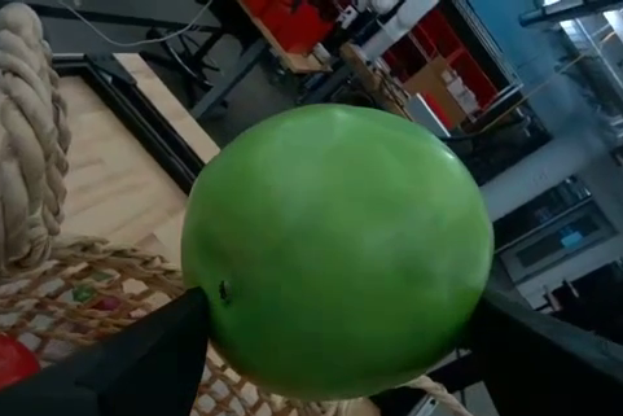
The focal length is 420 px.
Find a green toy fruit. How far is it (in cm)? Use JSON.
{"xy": [337, 244], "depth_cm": 8.5}
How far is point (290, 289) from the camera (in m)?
0.087
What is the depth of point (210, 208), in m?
0.096
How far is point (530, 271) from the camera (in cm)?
559.0
